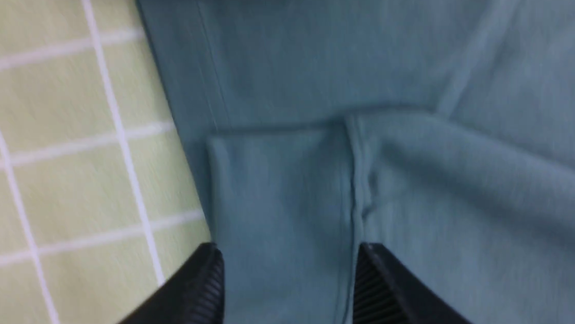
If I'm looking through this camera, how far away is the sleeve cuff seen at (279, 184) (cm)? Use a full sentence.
In camera coordinates, the sleeve cuff seen at (279, 184) has a depth of 18.4 cm.

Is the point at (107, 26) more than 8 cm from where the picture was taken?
yes

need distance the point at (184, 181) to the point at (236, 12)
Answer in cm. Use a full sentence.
The actual distance between the point at (184, 181) and the point at (236, 12) is close to 6.9 cm.

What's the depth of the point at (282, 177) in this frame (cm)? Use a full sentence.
In this image, the depth of the point at (282, 177) is roughly 18.4 cm.

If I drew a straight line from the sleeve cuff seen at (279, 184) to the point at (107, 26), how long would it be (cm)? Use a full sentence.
The sleeve cuff seen at (279, 184) and the point at (107, 26) are 9.0 cm apart.

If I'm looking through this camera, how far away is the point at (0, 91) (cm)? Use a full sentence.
The point at (0, 91) lies at roughly 17.8 cm from the camera.

